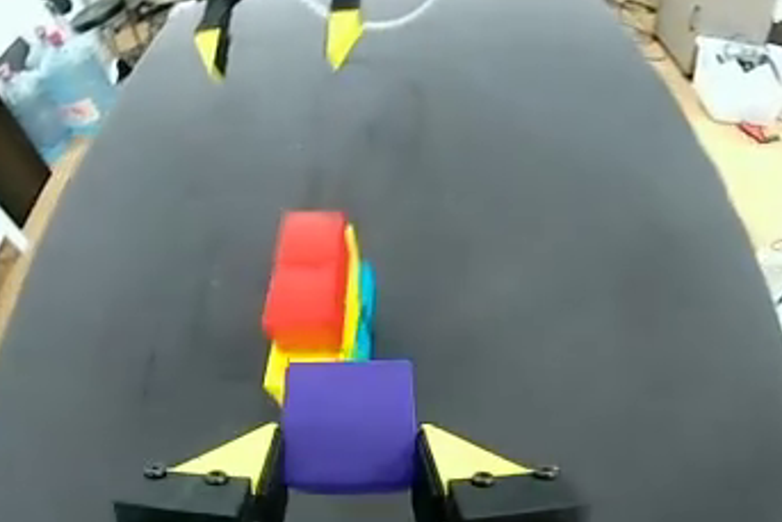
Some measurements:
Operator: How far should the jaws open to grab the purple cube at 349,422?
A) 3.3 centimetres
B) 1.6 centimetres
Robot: A) 3.3 centimetres
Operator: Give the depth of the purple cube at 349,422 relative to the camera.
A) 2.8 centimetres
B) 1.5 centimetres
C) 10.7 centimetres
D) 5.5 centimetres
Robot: C) 10.7 centimetres
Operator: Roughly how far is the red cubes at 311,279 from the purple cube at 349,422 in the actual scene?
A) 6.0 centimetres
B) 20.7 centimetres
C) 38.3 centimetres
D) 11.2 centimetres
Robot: D) 11.2 centimetres
